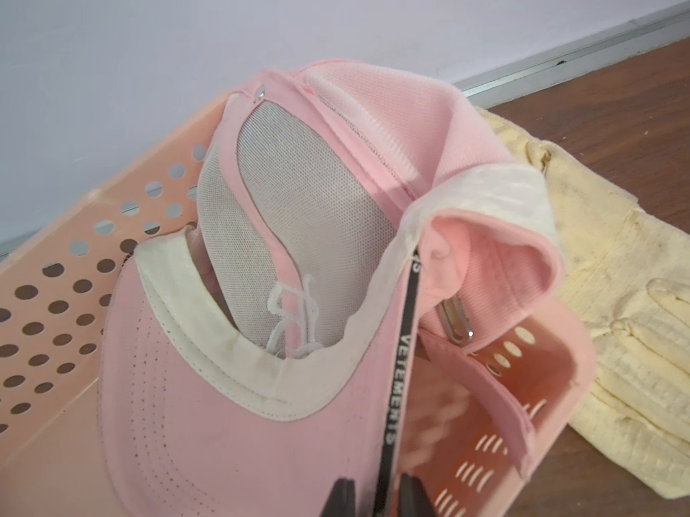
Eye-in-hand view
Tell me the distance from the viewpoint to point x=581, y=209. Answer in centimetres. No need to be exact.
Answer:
20
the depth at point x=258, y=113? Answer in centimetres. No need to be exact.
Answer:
18
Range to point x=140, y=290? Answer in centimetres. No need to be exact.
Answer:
20
